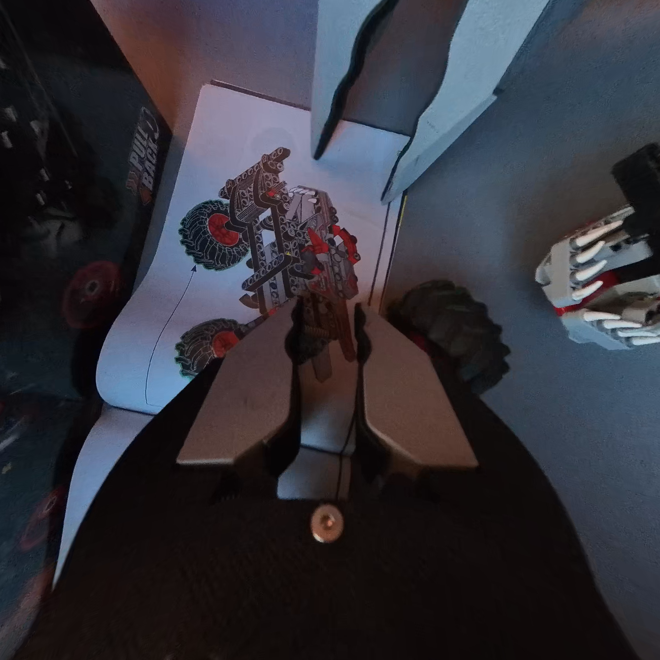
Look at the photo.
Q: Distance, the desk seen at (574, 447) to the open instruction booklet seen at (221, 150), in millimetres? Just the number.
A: 266
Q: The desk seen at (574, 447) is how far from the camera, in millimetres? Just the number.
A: 160
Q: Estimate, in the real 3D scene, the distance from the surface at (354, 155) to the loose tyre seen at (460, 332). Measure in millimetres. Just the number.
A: 123
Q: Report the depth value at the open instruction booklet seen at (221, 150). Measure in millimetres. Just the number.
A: 159
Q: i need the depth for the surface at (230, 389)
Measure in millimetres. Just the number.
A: 82
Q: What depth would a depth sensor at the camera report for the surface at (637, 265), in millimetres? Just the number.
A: 127
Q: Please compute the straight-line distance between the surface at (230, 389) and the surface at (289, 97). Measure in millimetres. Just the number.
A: 177
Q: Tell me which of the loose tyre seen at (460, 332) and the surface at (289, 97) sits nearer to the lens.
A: loose tyre seen at (460, 332)
